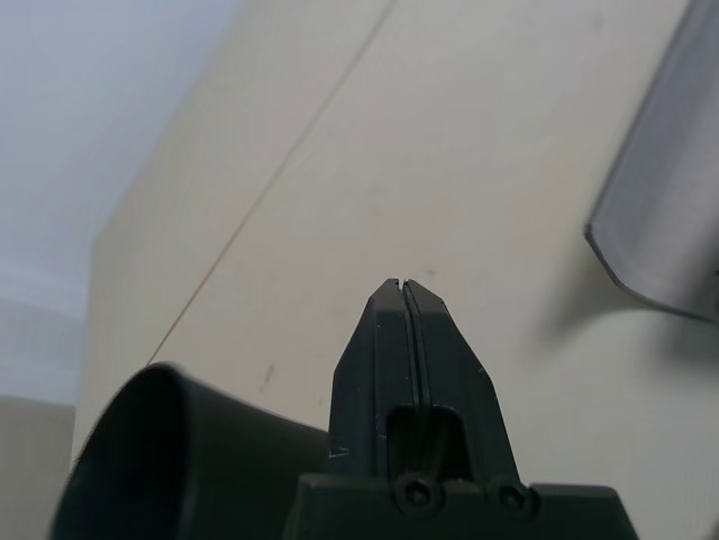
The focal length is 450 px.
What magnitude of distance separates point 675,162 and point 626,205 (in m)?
0.020

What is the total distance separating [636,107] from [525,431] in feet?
0.394

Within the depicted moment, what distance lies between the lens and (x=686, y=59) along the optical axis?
149 millimetres

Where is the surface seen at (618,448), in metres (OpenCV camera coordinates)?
(0.075, 0.051, 0.127)

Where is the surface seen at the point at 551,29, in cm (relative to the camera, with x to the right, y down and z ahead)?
(8.8, -11.2, 20.2)

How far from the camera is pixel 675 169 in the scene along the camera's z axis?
14.2 cm

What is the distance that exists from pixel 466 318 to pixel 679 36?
12.5cm

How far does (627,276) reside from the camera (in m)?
0.142

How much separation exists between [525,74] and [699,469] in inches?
6.61

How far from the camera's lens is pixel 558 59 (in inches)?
7.56

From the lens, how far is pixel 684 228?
134mm

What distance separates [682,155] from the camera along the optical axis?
143 mm

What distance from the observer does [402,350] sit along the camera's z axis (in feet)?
0.295

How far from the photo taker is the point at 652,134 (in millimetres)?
147

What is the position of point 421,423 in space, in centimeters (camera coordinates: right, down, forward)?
(1.1, 2.7, 7.9)

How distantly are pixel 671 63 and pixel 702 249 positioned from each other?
0.227 ft

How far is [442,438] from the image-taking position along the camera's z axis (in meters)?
0.079

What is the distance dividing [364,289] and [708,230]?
143mm
